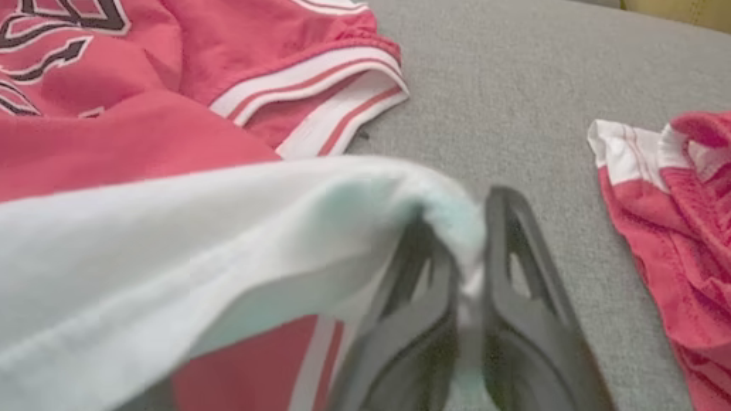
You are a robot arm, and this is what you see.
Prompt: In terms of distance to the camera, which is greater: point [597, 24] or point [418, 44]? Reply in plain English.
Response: It's point [597, 24].

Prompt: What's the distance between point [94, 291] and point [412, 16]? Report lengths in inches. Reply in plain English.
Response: About 11.9 in, straight-line.

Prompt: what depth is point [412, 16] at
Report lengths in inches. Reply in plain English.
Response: 15.1 in from the camera.

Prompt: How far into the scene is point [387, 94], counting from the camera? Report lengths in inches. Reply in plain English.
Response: Depth: 11.9 in.

